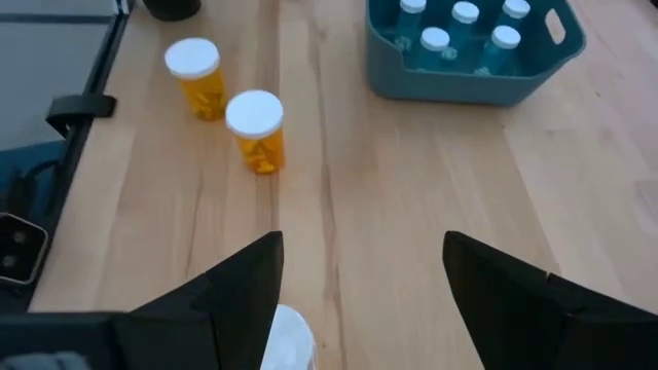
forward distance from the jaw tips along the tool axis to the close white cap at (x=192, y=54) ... 0.21 m
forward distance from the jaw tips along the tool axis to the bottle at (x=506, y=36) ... 0.26 m
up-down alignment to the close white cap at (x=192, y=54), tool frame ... up by 0.06 m
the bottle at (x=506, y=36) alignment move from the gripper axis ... right by 0.16 m; up by 0.08 m
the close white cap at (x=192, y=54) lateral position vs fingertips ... left by 0.13 m
